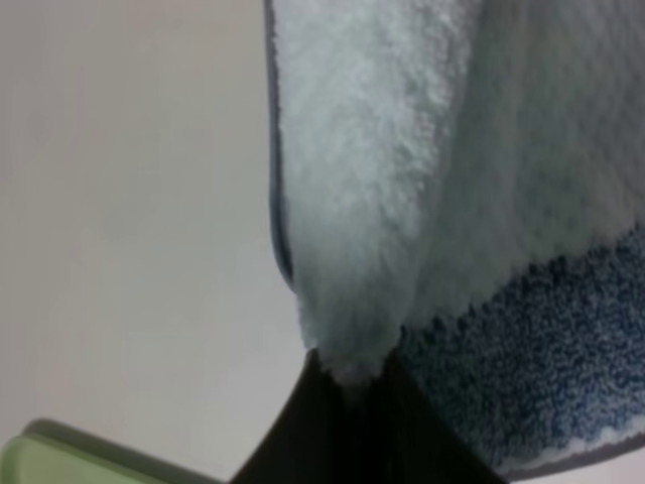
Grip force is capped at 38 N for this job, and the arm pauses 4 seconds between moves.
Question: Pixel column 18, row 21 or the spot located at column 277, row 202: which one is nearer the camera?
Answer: The spot located at column 277, row 202.

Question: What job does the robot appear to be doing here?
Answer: It seems to be handling a cloth, perhaps to move or fold it.

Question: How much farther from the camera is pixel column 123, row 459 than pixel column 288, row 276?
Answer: 7.3 cm.

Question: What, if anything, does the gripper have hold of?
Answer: It is pinching a bunched-up part of a fuzzy, pale cloth.

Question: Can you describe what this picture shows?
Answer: A close, slightly blurry view shows dark gripper fingers at a fuzzy pale and dark blue cloth above a light surface, with part of a green object in the bottom left corner.

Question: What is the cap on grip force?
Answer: The grip force is capped at 38 N.

